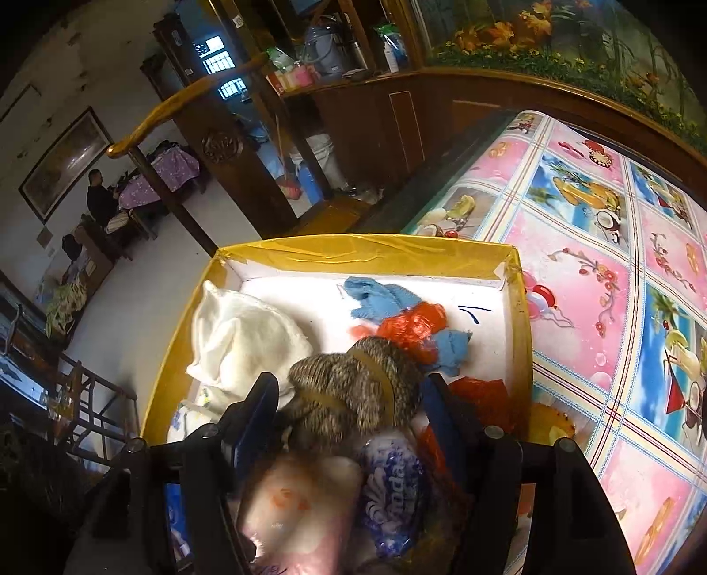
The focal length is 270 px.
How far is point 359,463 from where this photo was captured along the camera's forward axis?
11.2 cm

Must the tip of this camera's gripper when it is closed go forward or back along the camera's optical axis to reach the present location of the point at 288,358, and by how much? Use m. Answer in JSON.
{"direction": "forward", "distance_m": 0.040}

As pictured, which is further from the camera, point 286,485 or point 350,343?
point 350,343

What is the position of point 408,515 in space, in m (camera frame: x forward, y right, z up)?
(0.091, 0.026, -0.092)

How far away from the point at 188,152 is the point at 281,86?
6.970ft

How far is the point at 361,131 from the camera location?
1.221 metres

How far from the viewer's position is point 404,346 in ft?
0.460

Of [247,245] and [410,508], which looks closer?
[410,508]

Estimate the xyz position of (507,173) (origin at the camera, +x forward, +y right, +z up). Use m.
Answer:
(0.234, 0.173, 0.145)

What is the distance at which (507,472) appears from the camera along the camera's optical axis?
2.05 inches

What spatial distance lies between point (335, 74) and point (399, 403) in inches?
60.01

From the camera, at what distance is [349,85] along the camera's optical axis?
0.983 metres

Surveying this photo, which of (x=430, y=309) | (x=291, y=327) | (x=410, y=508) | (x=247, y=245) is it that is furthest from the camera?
(x=247, y=245)

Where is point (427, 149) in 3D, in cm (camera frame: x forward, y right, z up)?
(121.2, 40.9, 81.9)

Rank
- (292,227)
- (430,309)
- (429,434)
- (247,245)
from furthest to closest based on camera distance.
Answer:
(292,227) > (247,245) > (430,309) > (429,434)

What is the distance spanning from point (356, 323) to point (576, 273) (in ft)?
0.616

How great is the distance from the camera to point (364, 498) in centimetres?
10.2

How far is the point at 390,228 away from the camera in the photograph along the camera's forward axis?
0.251 metres

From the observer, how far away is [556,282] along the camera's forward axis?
167 mm

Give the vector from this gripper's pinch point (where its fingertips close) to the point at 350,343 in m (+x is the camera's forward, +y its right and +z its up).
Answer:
(0.053, 0.000, 0.011)

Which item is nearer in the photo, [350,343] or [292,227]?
[350,343]

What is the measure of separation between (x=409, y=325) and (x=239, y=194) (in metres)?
0.632

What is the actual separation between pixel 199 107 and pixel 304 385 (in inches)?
27.08

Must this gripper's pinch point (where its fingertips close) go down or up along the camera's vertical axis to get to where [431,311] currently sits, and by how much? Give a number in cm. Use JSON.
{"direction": "up", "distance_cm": 3.3}

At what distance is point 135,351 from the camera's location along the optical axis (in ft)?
5.207

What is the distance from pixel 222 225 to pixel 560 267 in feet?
7.823

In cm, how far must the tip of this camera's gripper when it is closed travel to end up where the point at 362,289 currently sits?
6.6
